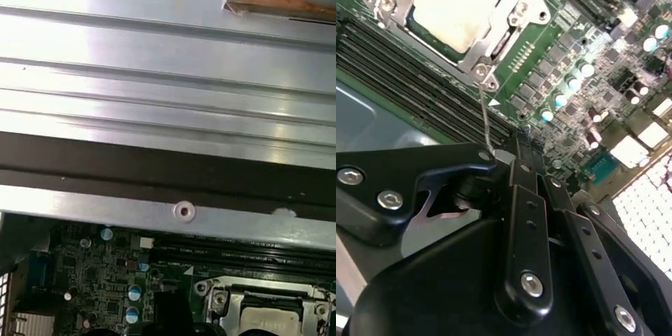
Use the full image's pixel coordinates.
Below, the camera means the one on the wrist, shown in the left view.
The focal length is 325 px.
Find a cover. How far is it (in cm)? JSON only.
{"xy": [264, 290], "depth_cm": 21.7}
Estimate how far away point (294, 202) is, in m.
0.073
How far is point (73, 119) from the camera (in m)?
0.256
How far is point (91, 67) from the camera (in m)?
0.253
